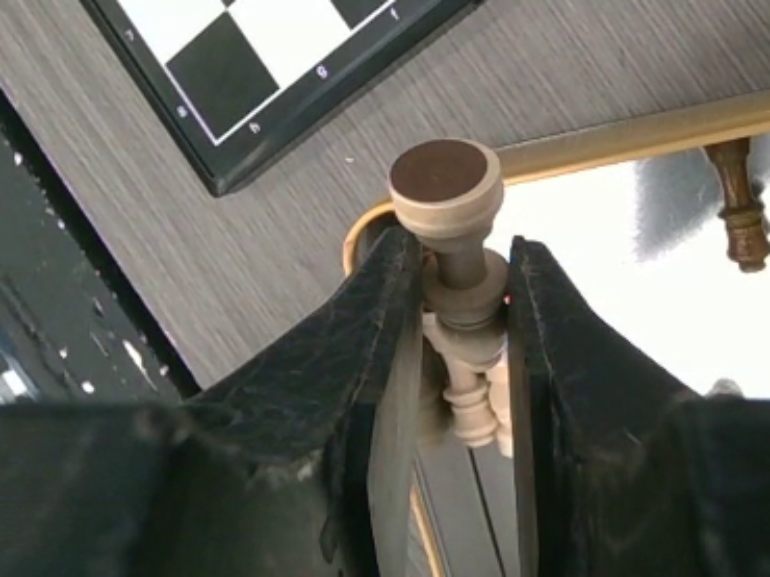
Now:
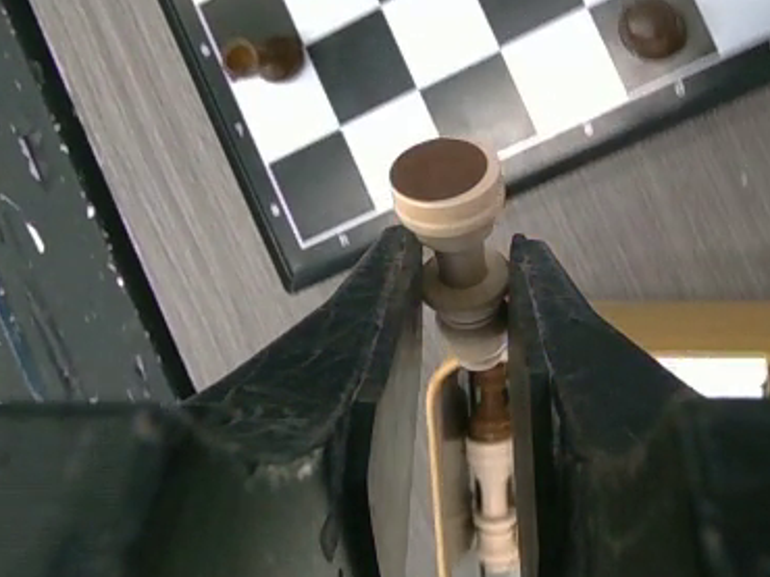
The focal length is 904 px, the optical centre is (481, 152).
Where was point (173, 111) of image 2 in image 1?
[72, 36]
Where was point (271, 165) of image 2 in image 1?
[168, 64]
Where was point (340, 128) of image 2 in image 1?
[226, 9]
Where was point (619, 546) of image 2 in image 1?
on the gripper
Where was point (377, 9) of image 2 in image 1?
out of view
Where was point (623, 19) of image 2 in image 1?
out of view
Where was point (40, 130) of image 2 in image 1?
out of view
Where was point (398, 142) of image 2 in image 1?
[287, 10]
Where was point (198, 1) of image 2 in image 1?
out of view
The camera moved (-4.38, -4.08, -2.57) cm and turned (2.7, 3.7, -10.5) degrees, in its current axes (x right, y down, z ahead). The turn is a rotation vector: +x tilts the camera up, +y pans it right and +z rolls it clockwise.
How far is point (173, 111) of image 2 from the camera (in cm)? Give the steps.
In image 1: (72, 36)
Lens distortion: small
With the camera's turn undone = (72, 36) rotated by (-2.7, -3.7, 10.5) degrees = (28, -4)
Disparity in x = 28 − 173 = -145 px
Pixels from centre = 28 − 481 = -453 px
Depth = (focal length × move right − pixels from centre × move ahead) / disparity = (904 × (-4.38) − (-453) × (-2.57)) / (-145) = (-3959.52 − 1164.21) / (-145) = -5123.73 / (-145) = 35.3 cm
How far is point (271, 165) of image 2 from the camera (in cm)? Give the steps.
In image 1: (168, 64)
Lens distortion: small
With the camera's turn undone = (168, 64) rotated by (-2.7, -3.7, 10.5) degrees = (121, 43)
Disparity in x = 121 − 271 = -150 px
Pixels from centre = 121 − 481 = -360 px
Depth = (focal length × move right − pixels from centre × move ahead) / disparity = (904 × (-4.38) − (-360) × (-2.57)) / (-150) = (-3959.52 − 925.2) / (-150) = -4884.72 / (-150) = 32.6 cm
